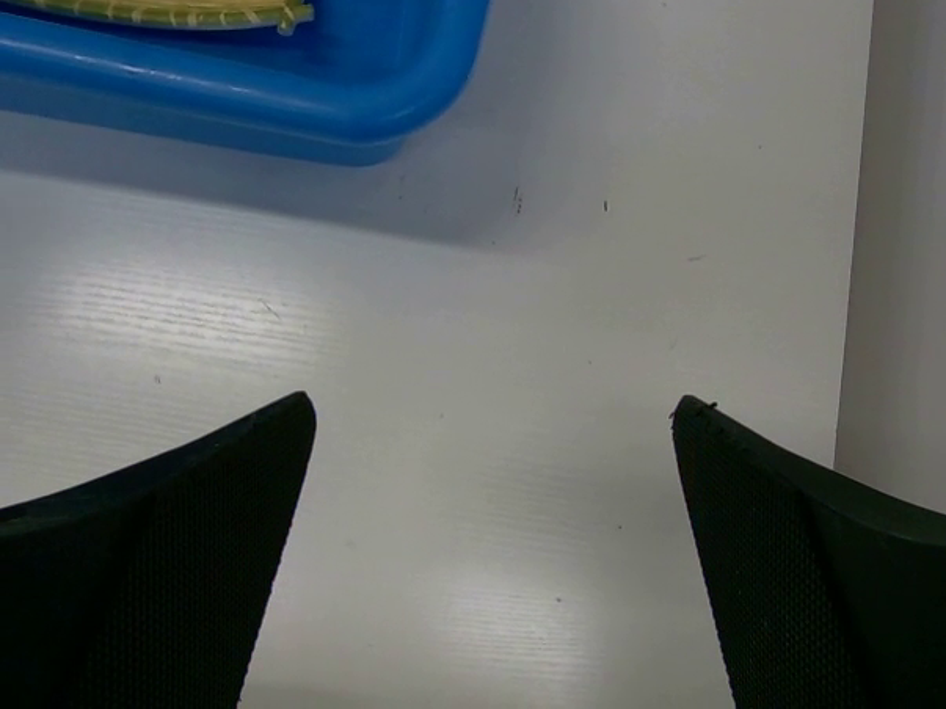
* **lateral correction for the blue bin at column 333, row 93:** left
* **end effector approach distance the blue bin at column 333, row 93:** 13 centimetres
